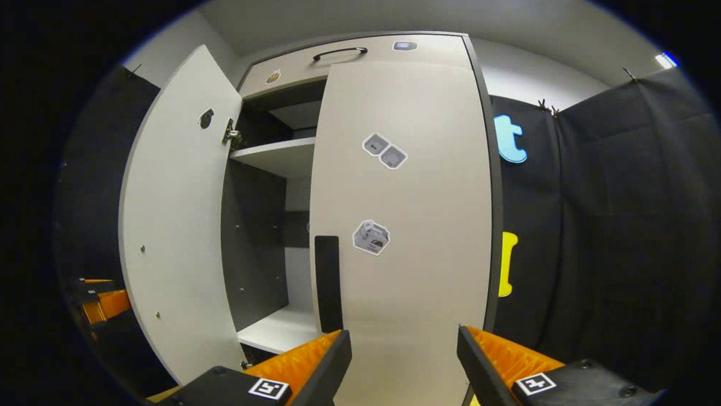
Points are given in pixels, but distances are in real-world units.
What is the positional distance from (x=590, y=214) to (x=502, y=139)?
0.546 meters

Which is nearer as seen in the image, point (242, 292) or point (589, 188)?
point (242, 292)

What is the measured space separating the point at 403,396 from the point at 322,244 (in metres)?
0.320

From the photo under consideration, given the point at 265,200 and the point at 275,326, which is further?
the point at 265,200

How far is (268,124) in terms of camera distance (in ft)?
1.854

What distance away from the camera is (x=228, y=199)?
1.433 ft

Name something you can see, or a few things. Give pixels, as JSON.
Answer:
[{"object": "cabinet", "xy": [353, 49]}]

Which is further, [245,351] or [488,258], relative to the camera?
[245,351]

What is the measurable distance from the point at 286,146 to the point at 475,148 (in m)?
0.324

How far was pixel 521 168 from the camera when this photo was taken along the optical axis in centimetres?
82.9

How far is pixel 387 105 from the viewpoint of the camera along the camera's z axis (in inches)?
11.98

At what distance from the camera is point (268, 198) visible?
1.965 ft

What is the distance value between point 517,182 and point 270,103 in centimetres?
96.1

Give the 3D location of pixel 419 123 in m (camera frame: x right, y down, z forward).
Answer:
(0.076, -0.126, 0.293)

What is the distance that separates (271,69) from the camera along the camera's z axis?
1.422ft

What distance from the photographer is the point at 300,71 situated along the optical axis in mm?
413

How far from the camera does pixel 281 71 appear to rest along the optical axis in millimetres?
425

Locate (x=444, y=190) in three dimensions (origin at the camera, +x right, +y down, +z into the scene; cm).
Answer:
(10.5, -1.9, 27.5)
